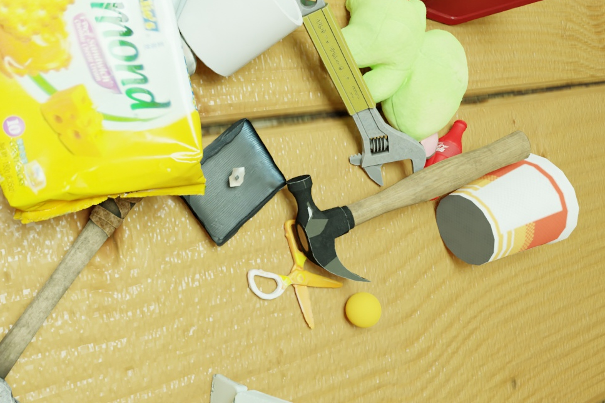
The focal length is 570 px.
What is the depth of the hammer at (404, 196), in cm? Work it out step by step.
Edge pixels: (291, 194), (530, 145)
Real span across the line of sight ~ 27.8 cm
Span in the image = sqrt((530 - 291)**2 + (194 - 145)**2) = 244 px
Distance from the camera = focal length * real span / span in the image = 570 * 27.8 / 244 = 64.9 cm
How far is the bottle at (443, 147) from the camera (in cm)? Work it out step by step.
Edge pixels: (457, 119), (432, 165)
Real span across the line of sight ~ 6.7 cm
Span in the image = sqrt((457 - 432)**2 + (165 - 119)**2) = 52 px
Distance from the camera = focal length * real span / span in the image = 570 * 6.7 / 52 = 73.4 cm
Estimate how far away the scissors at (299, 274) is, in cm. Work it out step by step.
Edge pixels: (247, 273), (314, 324)
Real span across the line of sight ~ 9.4 cm
Span in the image = sqrt((314 - 247)**2 + (324 - 273)**2) = 84 px
Distance from the camera = focal length * real span / span in the image = 570 * 9.4 / 84 = 63.8 cm
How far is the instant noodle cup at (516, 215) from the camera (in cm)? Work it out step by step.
Edge pixels: (443, 243), (572, 186)
Real span across the line of sight ~ 17.9 cm
Span in the image = sqrt((572 - 443)**2 + (243 - 186)**2) = 141 px
Distance from the camera = focal length * real span / span in the image = 570 * 17.9 / 141 = 72.4 cm
